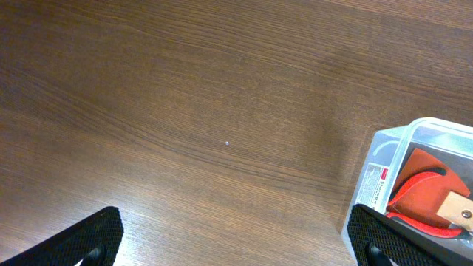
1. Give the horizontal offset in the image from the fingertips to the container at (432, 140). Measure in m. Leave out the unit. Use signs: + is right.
+0.258
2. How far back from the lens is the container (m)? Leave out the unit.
0.313
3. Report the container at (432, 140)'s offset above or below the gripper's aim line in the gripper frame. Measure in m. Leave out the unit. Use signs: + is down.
+0.074
